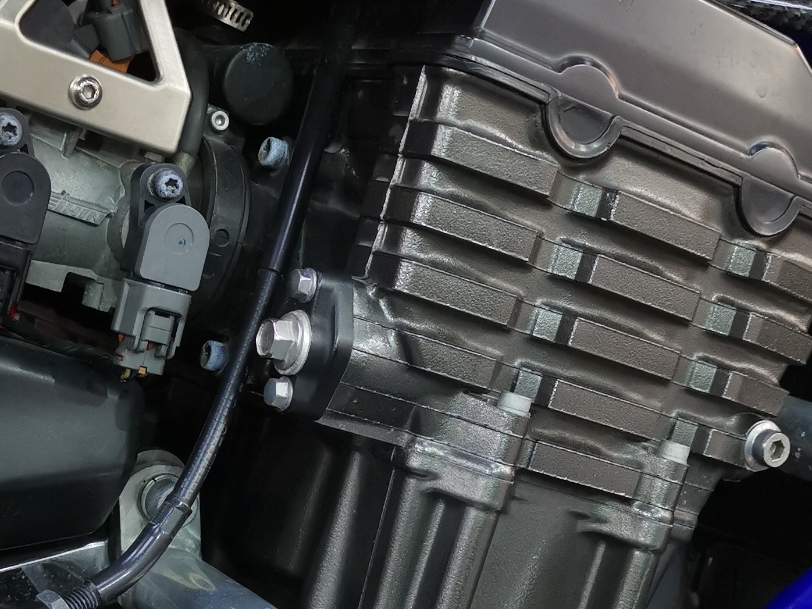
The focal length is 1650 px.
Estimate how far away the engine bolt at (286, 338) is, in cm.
52.0
